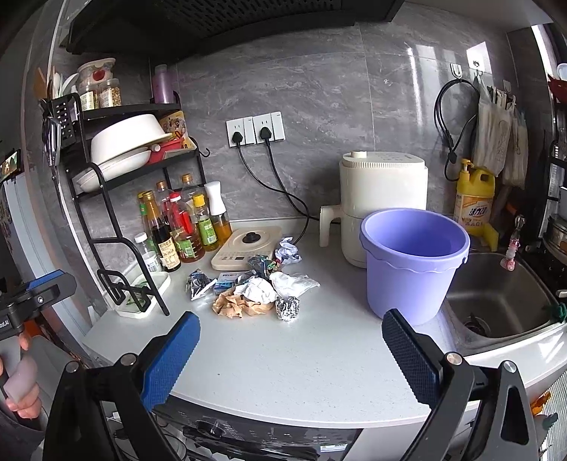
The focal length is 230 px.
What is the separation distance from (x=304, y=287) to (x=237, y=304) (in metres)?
0.14

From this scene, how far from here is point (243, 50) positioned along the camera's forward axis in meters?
0.54

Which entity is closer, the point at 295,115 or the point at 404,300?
the point at 404,300

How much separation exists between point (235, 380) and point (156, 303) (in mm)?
323

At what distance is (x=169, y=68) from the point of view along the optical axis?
0.58 metres

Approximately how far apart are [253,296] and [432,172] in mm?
619

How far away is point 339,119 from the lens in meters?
0.59

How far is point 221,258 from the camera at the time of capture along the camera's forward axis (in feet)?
2.03

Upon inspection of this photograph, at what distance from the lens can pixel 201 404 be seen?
0.28 metres

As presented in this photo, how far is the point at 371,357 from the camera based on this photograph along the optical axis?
0.31m

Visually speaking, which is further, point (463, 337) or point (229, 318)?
point (229, 318)

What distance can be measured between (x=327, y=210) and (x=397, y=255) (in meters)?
0.30

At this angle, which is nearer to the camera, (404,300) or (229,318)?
(404,300)

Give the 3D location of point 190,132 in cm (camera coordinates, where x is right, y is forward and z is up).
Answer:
(-31.3, 68.2, 33.3)

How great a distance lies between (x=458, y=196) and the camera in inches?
21.49

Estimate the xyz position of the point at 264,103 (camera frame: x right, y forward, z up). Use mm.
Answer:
(-58, 607, 377)

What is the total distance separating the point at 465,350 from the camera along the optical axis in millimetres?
257

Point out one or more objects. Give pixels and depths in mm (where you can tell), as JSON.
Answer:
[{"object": "foil ball", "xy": [288, 308], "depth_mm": 410}, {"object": "bucket", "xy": [414, 262], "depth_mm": 269}, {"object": "sink", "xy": [500, 300]}]
